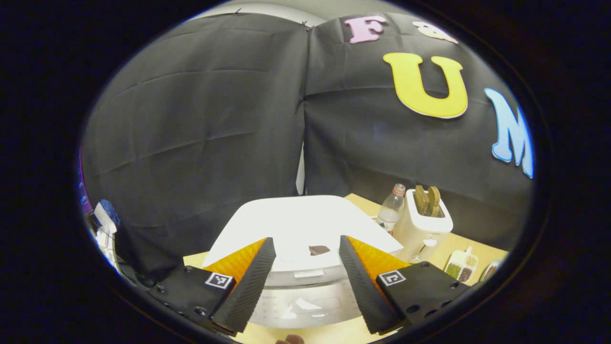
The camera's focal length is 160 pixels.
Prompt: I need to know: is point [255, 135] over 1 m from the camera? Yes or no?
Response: no

